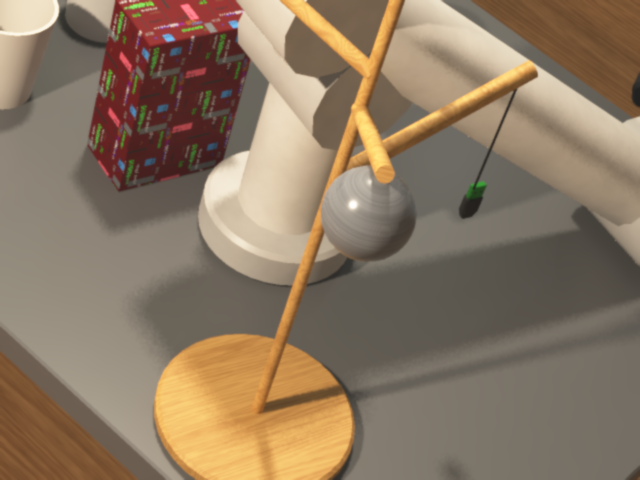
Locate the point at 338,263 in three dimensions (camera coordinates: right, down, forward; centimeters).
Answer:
(1.5, 2.0, 142.9)

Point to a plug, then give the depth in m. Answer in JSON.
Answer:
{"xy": [472, 200], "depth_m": 1.234}

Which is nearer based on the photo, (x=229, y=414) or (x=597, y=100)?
(x=229, y=414)

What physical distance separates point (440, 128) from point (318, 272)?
0.307m

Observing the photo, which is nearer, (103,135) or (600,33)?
(103,135)

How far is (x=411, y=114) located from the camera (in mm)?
1610

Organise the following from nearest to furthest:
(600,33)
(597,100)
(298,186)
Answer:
(298,186), (597,100), (600,33)

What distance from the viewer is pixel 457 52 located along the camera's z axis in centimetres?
129.1

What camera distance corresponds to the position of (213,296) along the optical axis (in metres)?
1.389

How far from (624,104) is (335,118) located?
1.698 meters

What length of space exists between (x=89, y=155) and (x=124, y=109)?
0.087 meters

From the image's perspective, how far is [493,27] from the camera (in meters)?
1.737

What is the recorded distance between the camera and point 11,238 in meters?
1.380

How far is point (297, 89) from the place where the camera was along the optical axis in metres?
1.278

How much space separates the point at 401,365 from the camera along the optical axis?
54.55 inches

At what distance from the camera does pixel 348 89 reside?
4.164 ft

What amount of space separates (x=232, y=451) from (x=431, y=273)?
0.288m

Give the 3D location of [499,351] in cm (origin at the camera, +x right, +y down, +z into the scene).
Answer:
(15.0, 9.3, 142.3)
